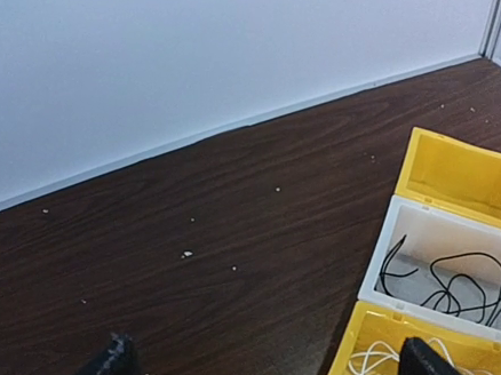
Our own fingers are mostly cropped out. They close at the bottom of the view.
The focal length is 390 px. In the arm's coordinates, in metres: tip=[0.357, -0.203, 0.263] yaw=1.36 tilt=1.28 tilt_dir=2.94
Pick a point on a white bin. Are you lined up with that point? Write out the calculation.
White bin: pixel (438, 230)
Where the gripper would land, going straight down: below the image
Offset right in the image ≈ 0.165 m
Offset up in the image ≈ 0.189 m
Image right, in the arm's axes = (cos(yaw), sin(yaw)) = (cos(1.36), sin(1.36)) = (0.209, 0.978)
Image up, in the arm's axes = (-sin(yaw), cos(yaw)) = (-0.978, 0.209)
Move = offset right × image right + offset up × image up = 0.165 × (0.209, 0.978) + 0.189 × (-0.978, 0.209) = (-0.150, 0.201) m
Target = tip + move = (0.357, -0.203) + (-0.150, 0.201) = (0.207, -0.002) m
Length of the move = √((-0.150)² + 0.201²) = 0.251 m
Lined up (within 0.02 m)? 0.251 ≥ 0.02, so no
